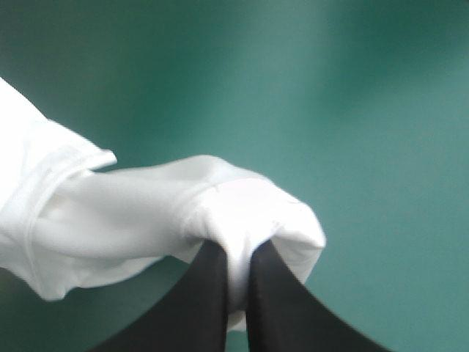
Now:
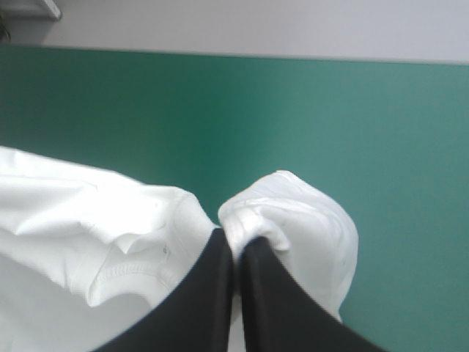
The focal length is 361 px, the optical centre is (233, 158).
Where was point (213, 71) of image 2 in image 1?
out of view
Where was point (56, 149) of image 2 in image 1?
out of view
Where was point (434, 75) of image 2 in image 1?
out of view
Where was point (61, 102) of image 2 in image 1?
out of view
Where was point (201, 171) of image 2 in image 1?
[214, 21]
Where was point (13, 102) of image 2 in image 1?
out of view
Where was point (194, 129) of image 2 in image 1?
out of view
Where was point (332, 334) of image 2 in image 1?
on the gripper
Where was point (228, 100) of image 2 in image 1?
out of view
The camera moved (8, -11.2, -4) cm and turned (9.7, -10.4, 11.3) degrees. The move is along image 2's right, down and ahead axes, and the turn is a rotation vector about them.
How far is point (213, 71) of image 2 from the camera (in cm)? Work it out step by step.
Match in image 1: out of view, so can't triangulate
Depth by eye ~ 57.7 cm
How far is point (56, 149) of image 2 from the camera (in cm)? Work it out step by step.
Match in image 1: out of view, so can't triangulate
Depth by eye ~ 56.9 cm
